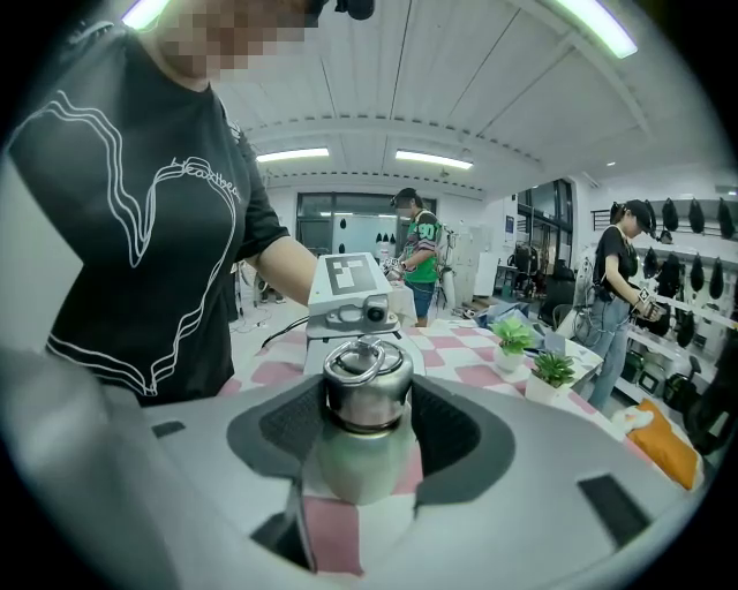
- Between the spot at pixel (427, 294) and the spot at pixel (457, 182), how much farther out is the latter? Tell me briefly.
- The spot at pixel (457, 182) is farther by 1.84 m.
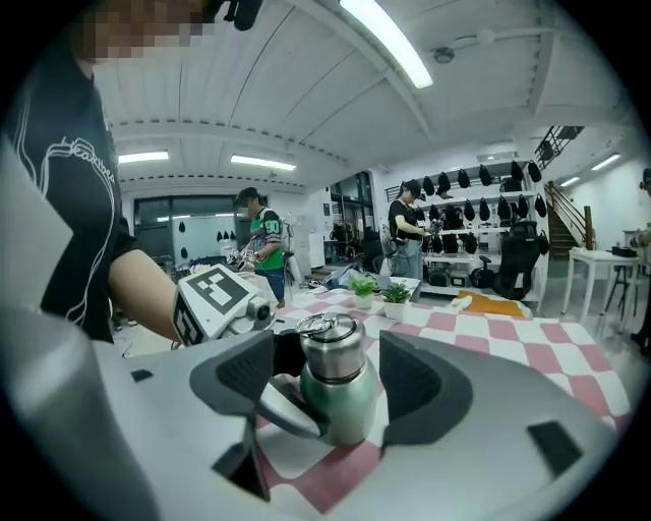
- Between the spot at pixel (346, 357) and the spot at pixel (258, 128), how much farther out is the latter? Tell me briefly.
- The spot at pixel (258, 128) is farther by 1.70 m.
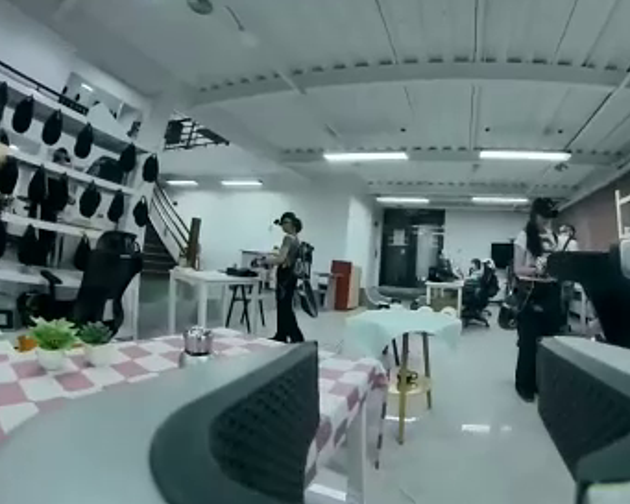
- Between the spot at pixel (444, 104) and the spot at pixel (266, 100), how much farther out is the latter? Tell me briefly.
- The spot at pixel (266, 100) is farther by 0.73 m.
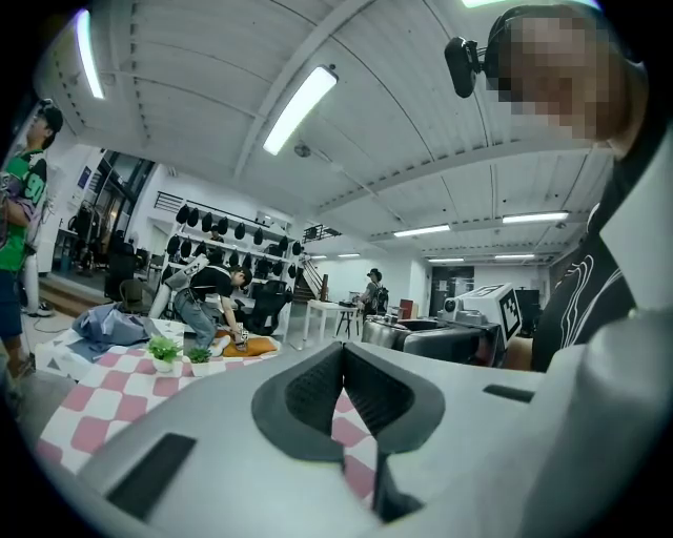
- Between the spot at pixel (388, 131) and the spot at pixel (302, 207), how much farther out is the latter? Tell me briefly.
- The spot at pixel (302, 207) is farther by 1.91 m.
